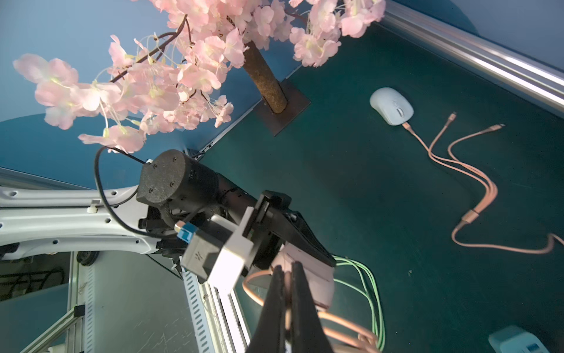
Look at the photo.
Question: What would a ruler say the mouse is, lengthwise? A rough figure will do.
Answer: 10 cm.

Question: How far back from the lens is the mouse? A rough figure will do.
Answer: 46 cm.

